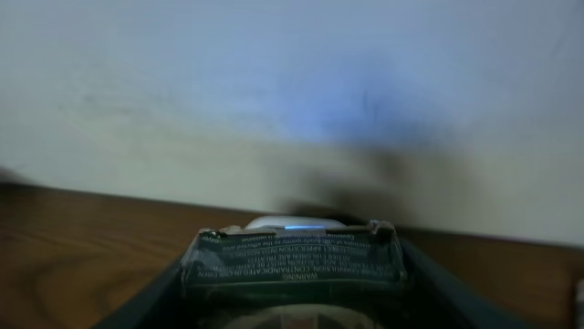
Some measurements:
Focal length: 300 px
Behind pixel 578,217, at a greater camera distance, sits pixel 205,202, by 9.3 centimetres.
The distance from the camera to pixel 399,270 is 7.3 centimetres.
Pixel 540,122 appears at a camera distance of 15.5 centimetres.
Relative to the camera, pixel 374,21 sits at a depth of 12.8 centimetres.
Pixel 129,32 appears at a camera distance of 15.4 centimetres.
